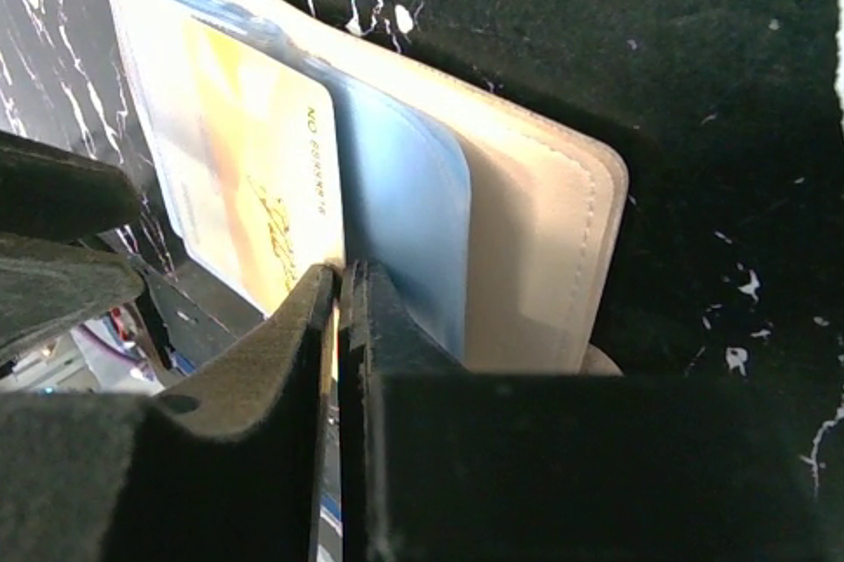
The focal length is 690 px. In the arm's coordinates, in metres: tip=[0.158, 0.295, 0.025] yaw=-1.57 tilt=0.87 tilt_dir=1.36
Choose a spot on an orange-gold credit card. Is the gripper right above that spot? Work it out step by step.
Orange-gold credit card: at (267, 117)
Spot straight below the gripper: (382, 249)
Gap right in the picture: about -0.025 m
Gap up in the picture: about 0.028 m
Picture right, in the arm's axes = (cos(yaw), sin(yaw)) = (cos(-1.57), sin(-1.57)) = (0.001, -1.000)
Picture up, in the arm's axes = (-sin(yaw), cos(yaw)) = (1.000, 0.001)
Move = gap right * picture right + gap up * picture up = -0.025 * (0.001, -1.000) + 0.028 * (1.000, 0.001) = (0.028, 0.025) m
New position = tip + move = (0.158, 0.295) + (0.028, 0.025) = (0.186, 0.320) m
Length of the move = sqrt(0.028^2 + 0.025^2) = 0.038 m
Lined up (within 0.02 m)? 0.038 >= 0.02, so no
